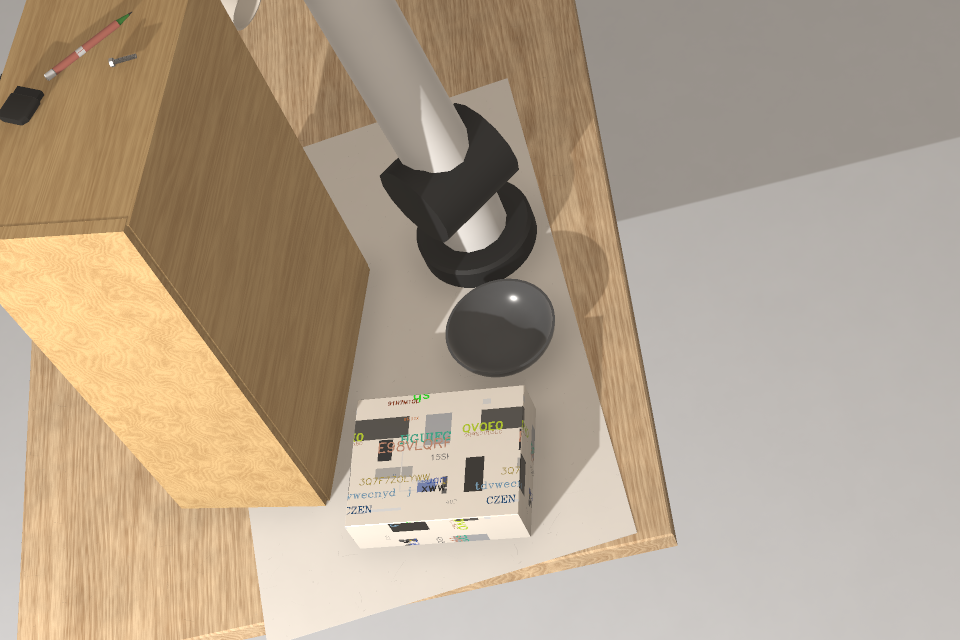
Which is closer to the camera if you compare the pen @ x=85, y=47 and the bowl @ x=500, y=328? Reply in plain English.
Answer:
Of the two, the pen @ x=85, y=47 and the bowl @ x=500, y=328, the one nearest the camera is the pen.
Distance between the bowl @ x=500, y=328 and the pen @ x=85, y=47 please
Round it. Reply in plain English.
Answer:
The distance of the bowl @ x=500, y=328 from the pen @ x=85, y=47 is about 2 ft.
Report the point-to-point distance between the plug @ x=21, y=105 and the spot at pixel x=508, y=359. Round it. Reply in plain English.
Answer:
The distance from the plug @ x=21, y=105 to the spot at pixel x=508, y=359 is 2 ft.
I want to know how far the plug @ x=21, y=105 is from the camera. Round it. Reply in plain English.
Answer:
Looking through the camera, the plug @ x=21, y=105 is about 5 ft away.
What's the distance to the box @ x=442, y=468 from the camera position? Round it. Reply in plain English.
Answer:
The picture puts the box @ x=442, y=468 at a depth of 6 ft.
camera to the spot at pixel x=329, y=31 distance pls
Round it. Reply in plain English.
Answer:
The camera is separated from the spot at pixel x=329, y=31 by 6 ft.
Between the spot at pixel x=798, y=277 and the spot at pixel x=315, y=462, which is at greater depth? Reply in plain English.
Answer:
Of the two, the spot at pixel x=798, y=277 and the spot at pixel x=315, y=462, the farther is the spot at pixel x=798, y=277.
